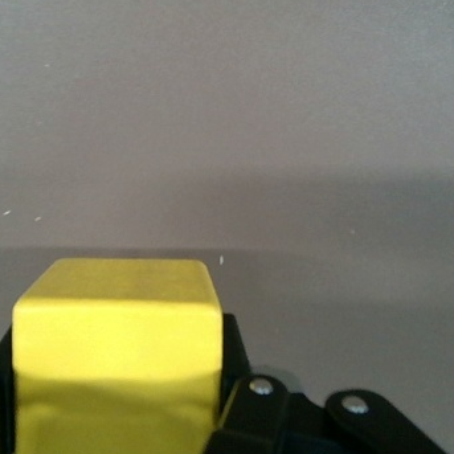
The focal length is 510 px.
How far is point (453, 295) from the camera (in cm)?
21.6
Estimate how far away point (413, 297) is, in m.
0.216
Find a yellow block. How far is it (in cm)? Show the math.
Position in the image: (117, 338)
Edge pixels: (13, 365), (220, 365)
Size in the image = 220 - 13 = 207 px
Physical size ≈ 4.9 cm
Distance from the camera = focal length × physical size / size in the image = 510 × 4.9 / 207 = 12.1 cm
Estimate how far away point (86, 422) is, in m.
0.120
